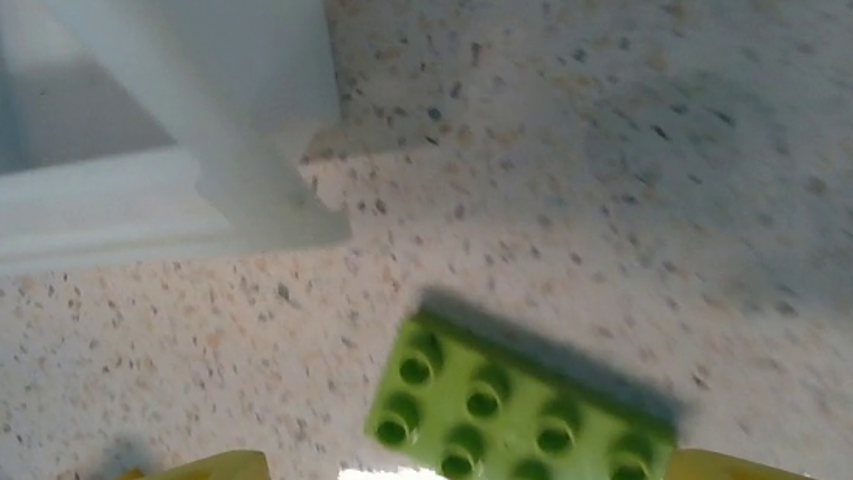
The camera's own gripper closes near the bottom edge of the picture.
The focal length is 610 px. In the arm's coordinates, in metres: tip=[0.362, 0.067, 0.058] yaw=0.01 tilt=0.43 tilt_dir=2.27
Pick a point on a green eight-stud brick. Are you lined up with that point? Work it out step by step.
Green eight-stud brick: pixel (524, 441)
Spot straight below the gripper: (513, 393)
Error right in the image ~ 0.002 m
Error up in the image ~ -0.011 m
Image right, in the arm's axes = (cos(yaw), sin(yaw)) = (cos(0.01), sin(0.01)) = (1.000, 0.010)
Image up, in the arm's axes = (-sin(yaw), cos(yaw)) = (-0.010, 1.000)
Move = error right * image right + error up * image up = 0.002 * (1.000, 0.010) + (-0.011) * (-0.010, 1.000) = (0.002, -0.011) m
New position = tip + move = (0.362, 0.067) + (0.002, -0.011) = (0.364, 0.056) m
Length of the move = sqrt(0.002**2 + (-0.011)**2) = 0.011 m
Lined up (within 0.02 m)? 0.011 < 0.02, so yes
